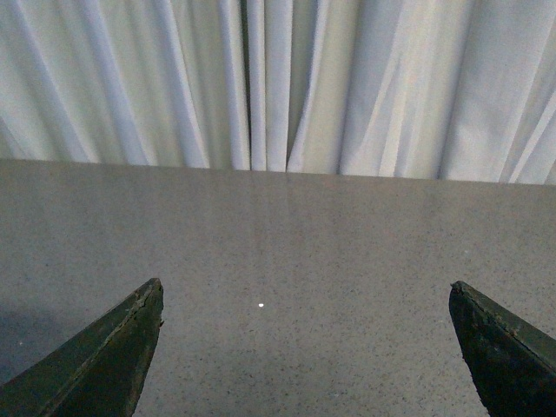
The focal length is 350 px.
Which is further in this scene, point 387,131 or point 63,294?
point 387,131

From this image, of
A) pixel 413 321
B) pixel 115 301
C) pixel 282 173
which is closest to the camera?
pixel 413 321

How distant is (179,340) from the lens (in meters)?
0.364

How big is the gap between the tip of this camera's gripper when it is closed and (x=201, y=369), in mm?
281

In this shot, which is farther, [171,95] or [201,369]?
[171,95]

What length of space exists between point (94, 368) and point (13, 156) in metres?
0.953

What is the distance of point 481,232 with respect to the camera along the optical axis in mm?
517

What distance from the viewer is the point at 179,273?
1.496 feet

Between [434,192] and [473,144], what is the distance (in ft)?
0.335

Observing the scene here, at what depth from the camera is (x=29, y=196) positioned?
645 mm

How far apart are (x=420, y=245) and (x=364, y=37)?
32.7 centimetres

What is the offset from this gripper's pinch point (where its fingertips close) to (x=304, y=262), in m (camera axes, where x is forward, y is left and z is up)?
(0.370, -0.028, -0.046)

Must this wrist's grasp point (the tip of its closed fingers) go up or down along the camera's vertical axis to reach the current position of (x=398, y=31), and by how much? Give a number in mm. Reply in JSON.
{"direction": "up", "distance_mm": 286}

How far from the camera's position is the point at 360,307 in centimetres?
40.0

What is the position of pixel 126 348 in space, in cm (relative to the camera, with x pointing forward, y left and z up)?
(7.8, 3.4, -3.1)

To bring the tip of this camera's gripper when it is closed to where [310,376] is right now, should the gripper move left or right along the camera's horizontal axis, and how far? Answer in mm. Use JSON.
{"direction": "right", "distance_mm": 23}

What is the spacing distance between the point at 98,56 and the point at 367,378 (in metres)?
0.689

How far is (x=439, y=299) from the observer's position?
1.336ft

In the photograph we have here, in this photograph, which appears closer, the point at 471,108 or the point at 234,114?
the point at 471,108

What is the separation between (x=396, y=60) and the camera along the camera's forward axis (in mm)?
526

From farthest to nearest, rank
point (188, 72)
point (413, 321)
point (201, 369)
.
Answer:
point (188, 72) > point (413, 321) > point (201, 369)

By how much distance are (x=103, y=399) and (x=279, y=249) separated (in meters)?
0.427

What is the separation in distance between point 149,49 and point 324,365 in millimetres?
618

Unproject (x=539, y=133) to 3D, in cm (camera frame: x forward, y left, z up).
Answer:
(55.3, -42.3, 12.8)

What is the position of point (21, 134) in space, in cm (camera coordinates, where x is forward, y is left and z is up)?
(76.3, 57.2, 17.5)

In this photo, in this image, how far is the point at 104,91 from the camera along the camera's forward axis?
0.693 m

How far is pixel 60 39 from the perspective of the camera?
25.83 inches
